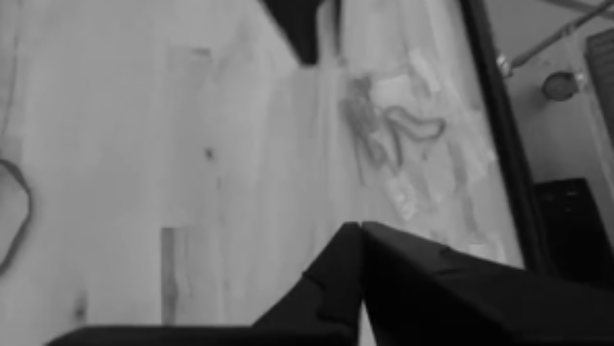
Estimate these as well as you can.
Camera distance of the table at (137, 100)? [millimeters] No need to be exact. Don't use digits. three hundred thirty-one millimetres
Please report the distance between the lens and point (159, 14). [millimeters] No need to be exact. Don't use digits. three hundred sixty-one millimetres
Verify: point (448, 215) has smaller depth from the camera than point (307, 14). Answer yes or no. no
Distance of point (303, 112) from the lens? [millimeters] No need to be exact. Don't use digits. three hundred eighty-six millimetres
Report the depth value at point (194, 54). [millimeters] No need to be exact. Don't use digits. three hundred sixty-one millimetres
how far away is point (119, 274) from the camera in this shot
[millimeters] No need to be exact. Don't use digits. two hundred ninety millimetres
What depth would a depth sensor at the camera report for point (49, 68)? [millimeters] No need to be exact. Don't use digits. three hundred thirteen millimetres
